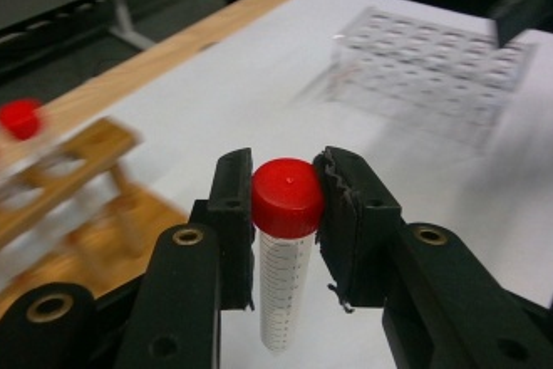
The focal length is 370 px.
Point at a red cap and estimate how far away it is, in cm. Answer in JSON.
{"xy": [289, 200], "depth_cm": 9.2}
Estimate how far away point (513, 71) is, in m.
0.29
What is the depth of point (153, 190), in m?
0.32
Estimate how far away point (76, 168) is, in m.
0.22
